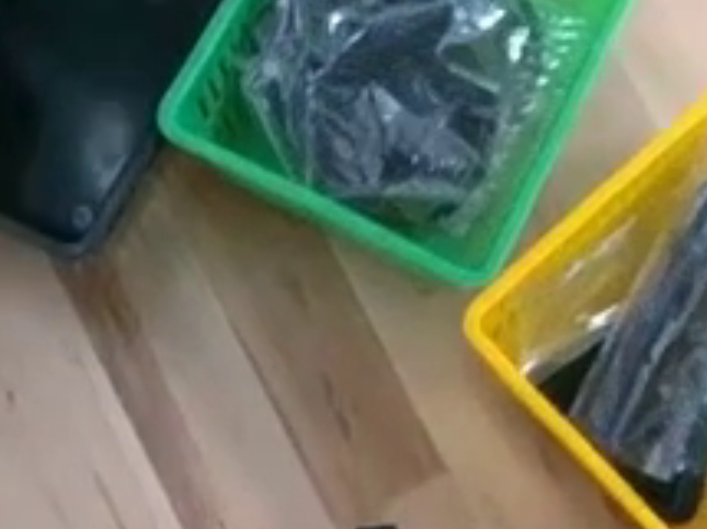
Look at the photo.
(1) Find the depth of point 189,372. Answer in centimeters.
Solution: 36.9 cm
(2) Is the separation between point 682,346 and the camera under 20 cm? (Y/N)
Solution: N
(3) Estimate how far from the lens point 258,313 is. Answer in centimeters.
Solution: 37.6 cm
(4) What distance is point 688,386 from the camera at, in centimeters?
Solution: 35.3 cm
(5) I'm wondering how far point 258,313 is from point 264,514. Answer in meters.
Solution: 0.069 m
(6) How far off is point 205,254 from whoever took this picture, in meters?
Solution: 0.382 m
